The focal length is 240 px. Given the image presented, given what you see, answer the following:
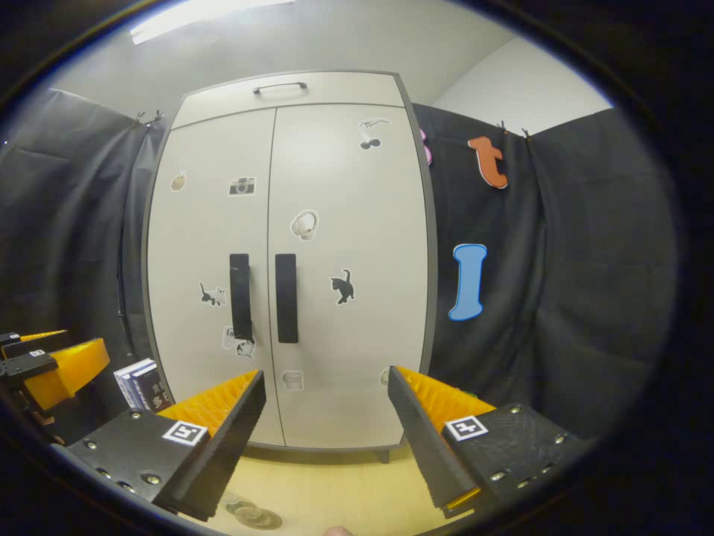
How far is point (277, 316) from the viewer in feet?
1.013

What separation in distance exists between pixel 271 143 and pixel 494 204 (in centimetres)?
81.9

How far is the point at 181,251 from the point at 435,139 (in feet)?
3.078

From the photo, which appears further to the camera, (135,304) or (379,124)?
(135,304)

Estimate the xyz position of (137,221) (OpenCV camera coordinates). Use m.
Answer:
(-0.737, -0.193, 0.535)

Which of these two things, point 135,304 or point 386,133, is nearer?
point 386,133

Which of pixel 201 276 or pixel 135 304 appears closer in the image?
pixel 201 276

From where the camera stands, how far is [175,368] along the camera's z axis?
0.312 metres

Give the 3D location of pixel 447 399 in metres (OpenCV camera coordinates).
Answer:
(0.050, 0.075, 0.099)

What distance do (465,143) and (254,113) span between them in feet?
2.707

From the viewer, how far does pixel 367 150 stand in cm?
35.4

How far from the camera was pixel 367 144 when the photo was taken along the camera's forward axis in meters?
0.354

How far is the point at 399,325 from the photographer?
35.3cm

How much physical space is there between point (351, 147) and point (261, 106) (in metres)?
0.213

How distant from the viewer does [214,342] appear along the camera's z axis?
0.323 metres

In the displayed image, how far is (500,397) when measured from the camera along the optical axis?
80.0 cm

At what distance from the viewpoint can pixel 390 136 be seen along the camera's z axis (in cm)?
35.7

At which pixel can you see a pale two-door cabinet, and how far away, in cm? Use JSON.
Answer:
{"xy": [292, 223], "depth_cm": 34.2}
